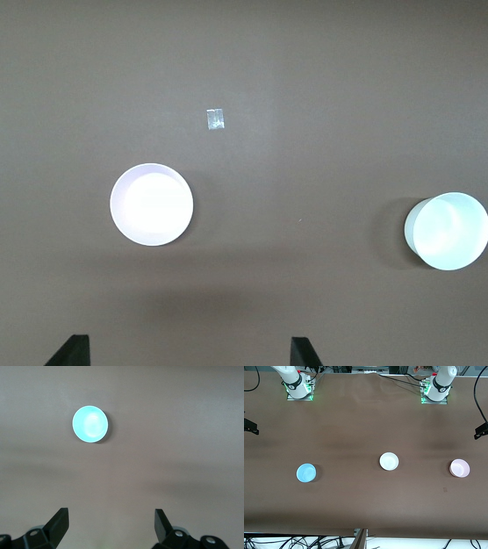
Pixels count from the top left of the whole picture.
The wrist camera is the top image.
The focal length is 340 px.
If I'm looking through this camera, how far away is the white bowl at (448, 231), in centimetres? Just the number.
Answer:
54
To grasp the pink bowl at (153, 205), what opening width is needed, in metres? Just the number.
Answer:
0.12
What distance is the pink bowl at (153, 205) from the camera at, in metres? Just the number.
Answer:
0.53
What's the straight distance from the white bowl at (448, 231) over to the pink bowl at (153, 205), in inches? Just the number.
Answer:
19
